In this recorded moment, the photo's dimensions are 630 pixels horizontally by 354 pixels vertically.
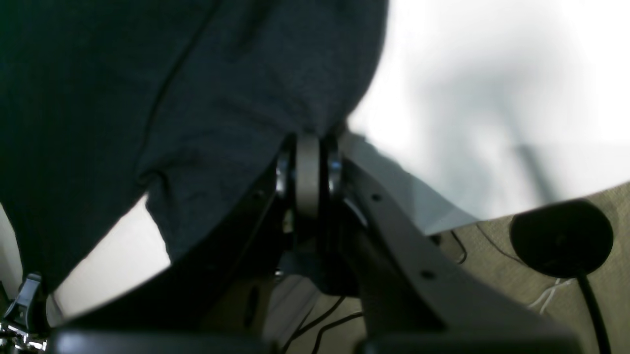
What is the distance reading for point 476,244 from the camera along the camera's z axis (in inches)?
31.44

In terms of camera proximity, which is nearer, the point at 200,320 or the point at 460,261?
the point at 200,320

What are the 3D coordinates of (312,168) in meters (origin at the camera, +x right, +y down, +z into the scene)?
(-0.001, -0.003, 0.093)

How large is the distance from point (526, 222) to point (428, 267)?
0.84m

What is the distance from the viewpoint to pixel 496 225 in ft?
2.49

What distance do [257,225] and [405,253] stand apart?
0.126 ft

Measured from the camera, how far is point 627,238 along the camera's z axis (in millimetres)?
630

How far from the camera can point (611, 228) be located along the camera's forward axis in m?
0.62

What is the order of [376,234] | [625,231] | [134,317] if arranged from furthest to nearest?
[625,231]
[376,234]
[134,317]

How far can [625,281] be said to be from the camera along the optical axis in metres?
0.66

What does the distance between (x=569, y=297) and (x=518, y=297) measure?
0.12 metres

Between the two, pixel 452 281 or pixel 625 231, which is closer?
pixel 452 281

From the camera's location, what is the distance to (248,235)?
0.07 meters

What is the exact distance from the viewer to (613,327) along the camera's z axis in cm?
69.4

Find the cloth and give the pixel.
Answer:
(163, 98)

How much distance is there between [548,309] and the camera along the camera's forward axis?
2.493 ft

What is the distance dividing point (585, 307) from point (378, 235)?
1.02 m

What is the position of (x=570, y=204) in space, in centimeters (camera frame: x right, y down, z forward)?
(62.1, 6.7, 65.0)
